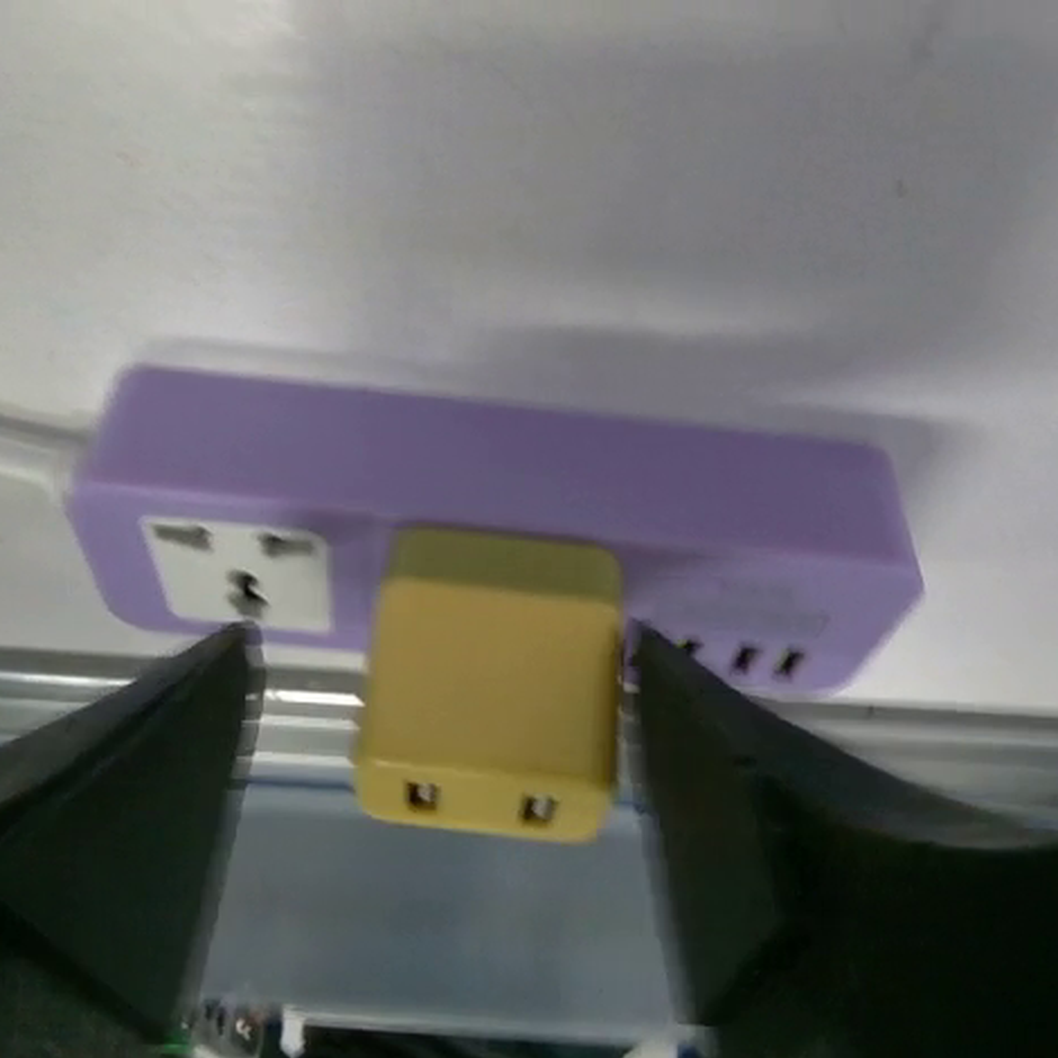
### Estimate depth: the yellow plug adapter. Reply in plain English.
It's roughly 13.7 centimeters from the lens.

### Does a 8 centimeters opening suffice to grasp the yellow plug adapter across its width? Reply YES or NO.
YES

